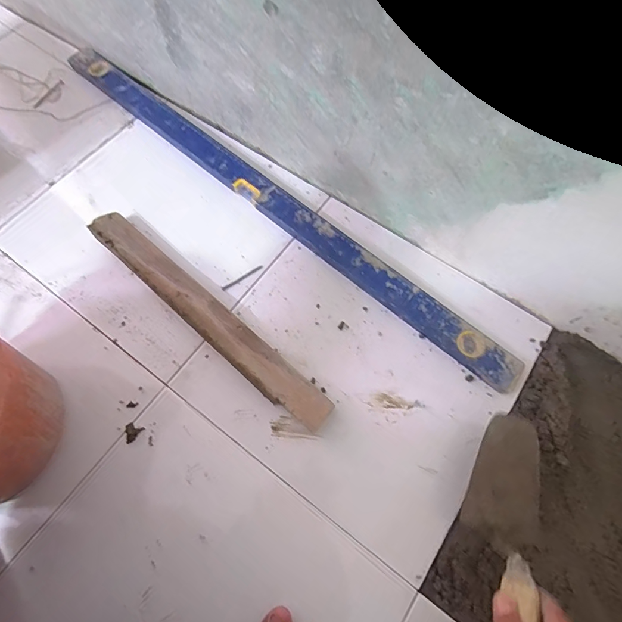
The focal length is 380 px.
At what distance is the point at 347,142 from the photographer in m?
0.53

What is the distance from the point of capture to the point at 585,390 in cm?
52.5

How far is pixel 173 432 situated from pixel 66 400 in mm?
156

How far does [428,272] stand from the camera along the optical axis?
0.58m

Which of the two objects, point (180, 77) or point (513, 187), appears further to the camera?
point (180, 77)

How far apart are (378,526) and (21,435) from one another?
41.3 centimetres

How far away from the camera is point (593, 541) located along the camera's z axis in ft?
1.50

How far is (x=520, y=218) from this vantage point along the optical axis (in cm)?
45.3

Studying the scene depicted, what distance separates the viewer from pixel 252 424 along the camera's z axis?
1.652 feet

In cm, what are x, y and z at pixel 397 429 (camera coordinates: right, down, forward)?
(11.5, 15.7, 50.3)

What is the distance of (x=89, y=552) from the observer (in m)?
0.45

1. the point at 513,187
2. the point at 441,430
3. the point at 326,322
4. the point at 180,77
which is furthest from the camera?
the point at 180,77

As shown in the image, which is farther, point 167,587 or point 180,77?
point 180,77

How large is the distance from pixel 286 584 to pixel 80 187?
67.4cm

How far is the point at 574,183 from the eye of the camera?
1.258ft

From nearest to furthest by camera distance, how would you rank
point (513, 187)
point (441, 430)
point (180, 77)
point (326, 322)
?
point (513, 187)
point (441, 430)
point (326, 322)
point (180, 77)

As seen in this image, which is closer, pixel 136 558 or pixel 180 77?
pixel 136 558

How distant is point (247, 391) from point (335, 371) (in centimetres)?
12.5

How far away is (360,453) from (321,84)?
0.47 m

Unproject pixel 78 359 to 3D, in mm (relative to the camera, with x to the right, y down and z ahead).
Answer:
(-329, 69, 537)

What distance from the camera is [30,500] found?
0.47 meters

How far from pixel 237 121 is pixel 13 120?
439 millimetres

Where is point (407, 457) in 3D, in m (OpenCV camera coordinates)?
(0.124, 0.189, 0.489)
